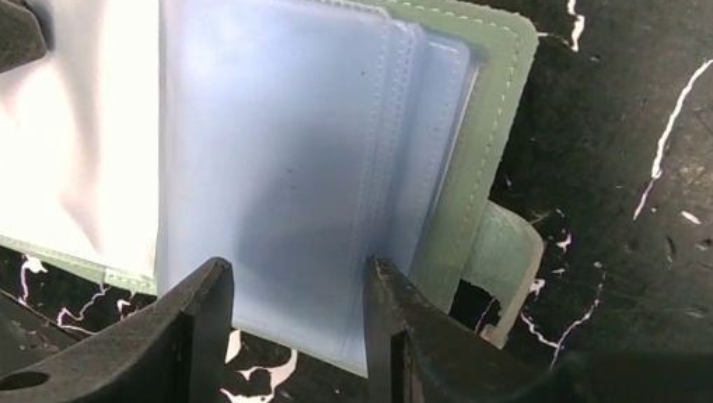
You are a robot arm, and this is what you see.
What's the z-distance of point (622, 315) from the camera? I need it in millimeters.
143 millimetres
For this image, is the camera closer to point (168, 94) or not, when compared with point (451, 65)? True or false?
false
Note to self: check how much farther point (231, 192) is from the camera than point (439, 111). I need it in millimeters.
23 millimetres
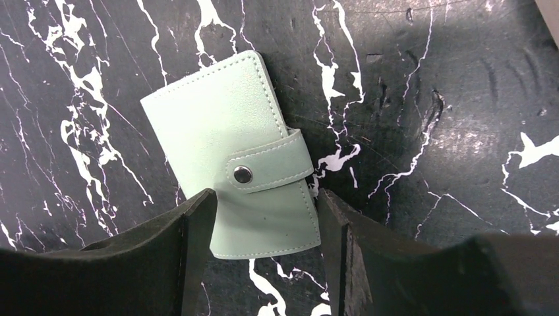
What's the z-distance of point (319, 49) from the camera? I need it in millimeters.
127 millimetres
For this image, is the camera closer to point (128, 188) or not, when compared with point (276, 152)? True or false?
false
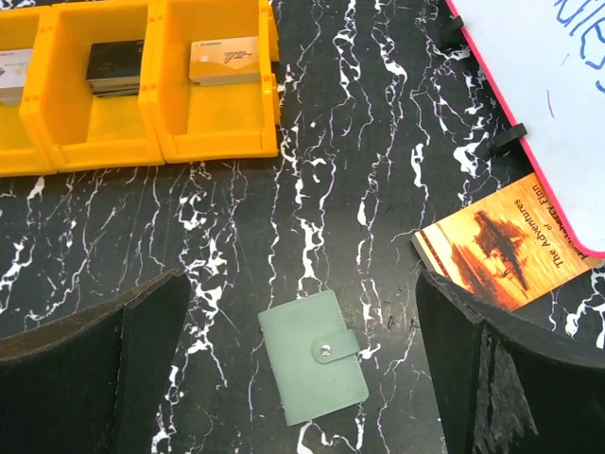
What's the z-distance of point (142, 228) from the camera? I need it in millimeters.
449 millimetres
